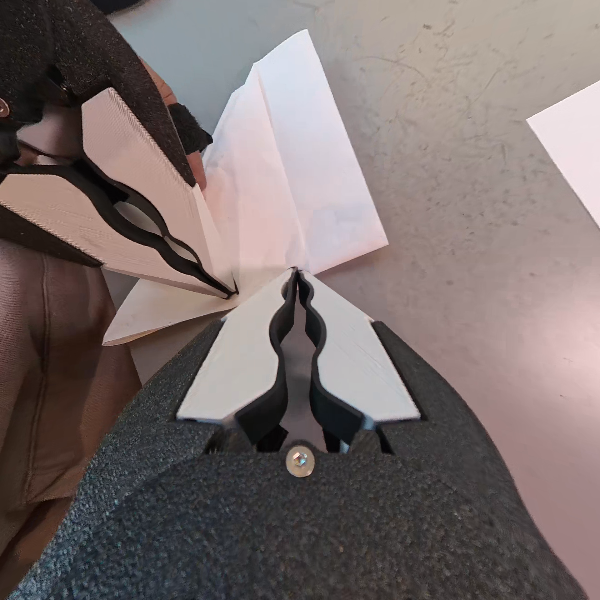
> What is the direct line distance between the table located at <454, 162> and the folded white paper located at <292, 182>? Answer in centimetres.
10.0
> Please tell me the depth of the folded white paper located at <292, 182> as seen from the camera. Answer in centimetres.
16.4
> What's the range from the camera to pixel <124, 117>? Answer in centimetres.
9.6
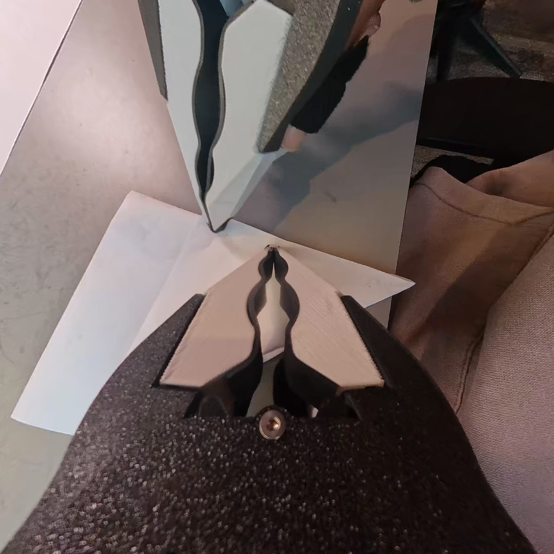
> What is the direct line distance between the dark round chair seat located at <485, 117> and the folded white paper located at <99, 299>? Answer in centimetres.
39.1
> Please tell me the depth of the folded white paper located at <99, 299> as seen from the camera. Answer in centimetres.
14.9
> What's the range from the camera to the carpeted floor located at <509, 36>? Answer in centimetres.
103.0
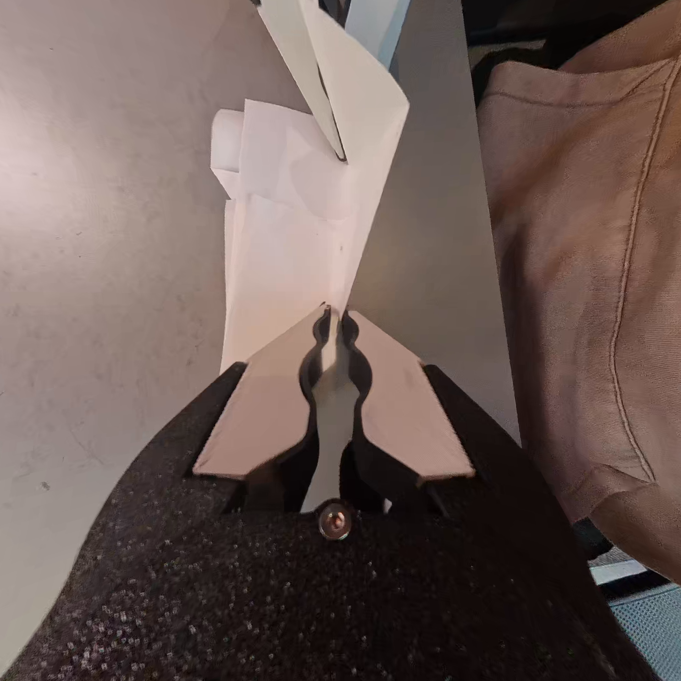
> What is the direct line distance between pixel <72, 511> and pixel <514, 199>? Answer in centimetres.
32.3
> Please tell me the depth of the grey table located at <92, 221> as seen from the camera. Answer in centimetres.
15.6
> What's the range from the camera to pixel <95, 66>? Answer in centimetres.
15.6
